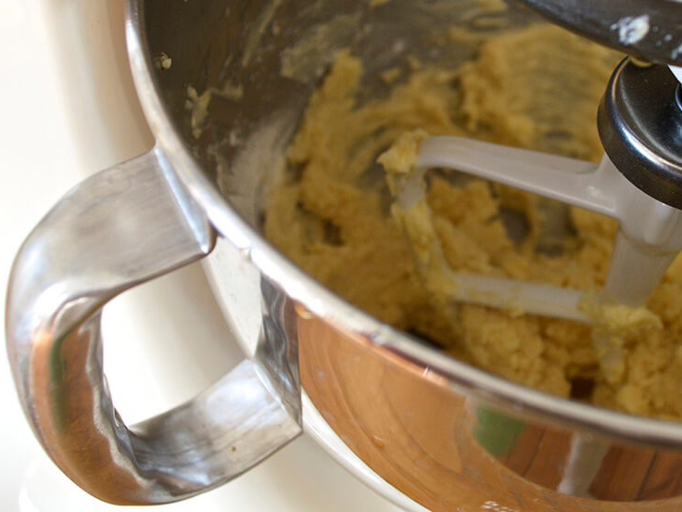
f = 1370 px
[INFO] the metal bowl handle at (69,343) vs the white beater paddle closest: The metal bowl handle
